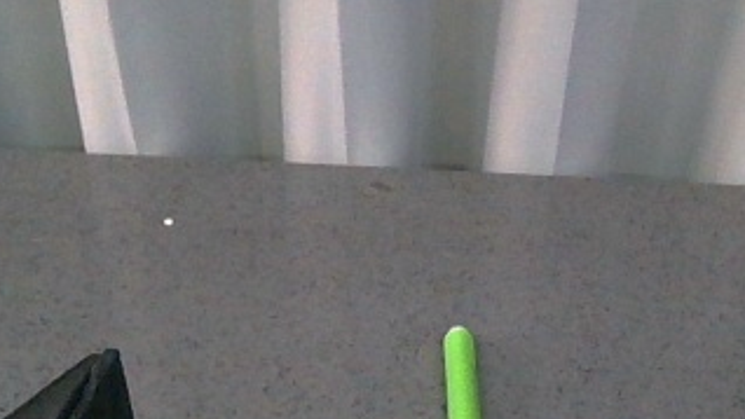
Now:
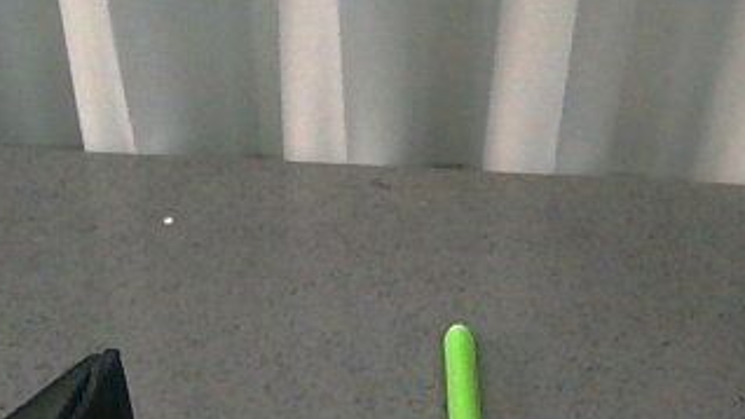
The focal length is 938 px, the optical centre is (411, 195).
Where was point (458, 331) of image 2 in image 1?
[457, 332]
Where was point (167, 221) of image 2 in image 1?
[167, 222]
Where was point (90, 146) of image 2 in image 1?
[91, 147]
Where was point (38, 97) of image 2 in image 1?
[39, 98]
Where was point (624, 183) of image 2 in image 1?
[624, 184]
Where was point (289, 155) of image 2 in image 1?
[289, 157]
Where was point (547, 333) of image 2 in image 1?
[546, 334]
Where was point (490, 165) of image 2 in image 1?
[491, 166]
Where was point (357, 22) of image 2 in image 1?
[357, 23]
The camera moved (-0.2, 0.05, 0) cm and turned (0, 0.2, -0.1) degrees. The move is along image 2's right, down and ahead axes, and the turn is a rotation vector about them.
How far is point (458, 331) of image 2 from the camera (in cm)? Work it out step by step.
Same point in image 1: (457, 332)
Lens distortion: small
Corrected for the turn = (457, 332) rotated by (0, -0.2, 0.1) degrees = (453, 332)
Shift in x = 453 - 458 = -5 px, too small to triangulate
Estimated depth ≈ 50.9 cm
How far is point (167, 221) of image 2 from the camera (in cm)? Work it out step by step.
Same point in image 1: (167, 222)
Lens distortion: small
Corrected for the turn = (167, 222) rotated by (0, -0.2, 0.1) degrees = (163, 222)
Shift in x = 163 - 167 = -4 px, too small to triangulate
Estimated depth ≈ 61.5 cm
